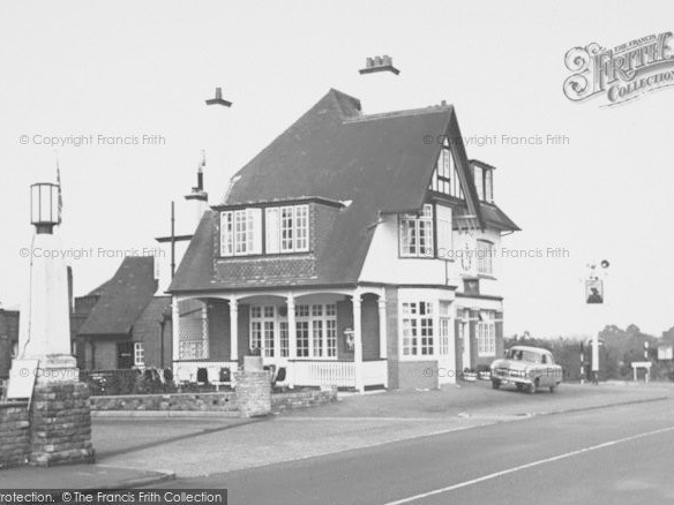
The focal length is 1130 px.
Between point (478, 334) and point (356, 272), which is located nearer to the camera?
point (356, 272)

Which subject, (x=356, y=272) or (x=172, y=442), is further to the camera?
(x=356, y=272)

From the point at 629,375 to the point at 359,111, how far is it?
23076 mm

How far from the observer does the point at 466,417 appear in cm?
2886

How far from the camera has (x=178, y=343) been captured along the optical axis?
4041cm

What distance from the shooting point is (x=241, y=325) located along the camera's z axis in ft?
132

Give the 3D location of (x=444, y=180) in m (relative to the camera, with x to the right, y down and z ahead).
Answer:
(3.82, -2.56, 40.17)

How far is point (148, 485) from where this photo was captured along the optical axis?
16.0 m

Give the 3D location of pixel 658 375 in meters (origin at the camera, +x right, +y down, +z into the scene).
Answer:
(16.76, 6.41, 59.33)

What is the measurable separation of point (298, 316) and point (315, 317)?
78 centimetres

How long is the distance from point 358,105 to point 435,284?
9944mm

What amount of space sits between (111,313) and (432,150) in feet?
52.9

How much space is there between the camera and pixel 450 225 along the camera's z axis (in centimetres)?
3983

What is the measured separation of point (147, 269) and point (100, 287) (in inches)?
260

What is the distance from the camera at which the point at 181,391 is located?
3227cm

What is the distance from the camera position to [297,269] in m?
37.4

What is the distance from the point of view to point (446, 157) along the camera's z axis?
40.3m

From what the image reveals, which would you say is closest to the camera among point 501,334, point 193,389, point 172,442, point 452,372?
point 172,442

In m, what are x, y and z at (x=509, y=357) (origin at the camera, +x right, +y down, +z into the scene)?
(6.06, 3.71, 39.86)

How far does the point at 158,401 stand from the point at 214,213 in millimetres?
12127

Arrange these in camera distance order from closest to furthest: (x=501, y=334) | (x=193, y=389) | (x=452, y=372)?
(x=193, y=389)
(x=452, y=372)
(x=501, y=334)

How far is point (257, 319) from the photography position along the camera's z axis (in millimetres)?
39989
